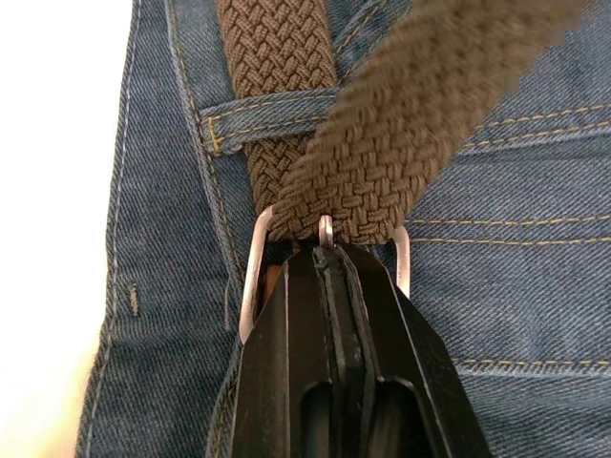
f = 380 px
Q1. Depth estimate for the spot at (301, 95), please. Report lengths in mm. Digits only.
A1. 100

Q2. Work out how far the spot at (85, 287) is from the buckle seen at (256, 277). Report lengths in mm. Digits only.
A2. 48

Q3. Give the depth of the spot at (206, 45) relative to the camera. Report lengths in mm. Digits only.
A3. 109

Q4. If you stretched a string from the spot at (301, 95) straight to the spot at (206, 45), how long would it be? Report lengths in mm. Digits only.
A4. 35

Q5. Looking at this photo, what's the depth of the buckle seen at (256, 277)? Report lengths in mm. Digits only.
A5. 90

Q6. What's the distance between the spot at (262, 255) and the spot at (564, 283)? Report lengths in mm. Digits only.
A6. 75

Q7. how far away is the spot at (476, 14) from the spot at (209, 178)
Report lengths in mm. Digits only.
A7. 72

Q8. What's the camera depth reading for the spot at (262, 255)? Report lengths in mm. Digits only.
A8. 92

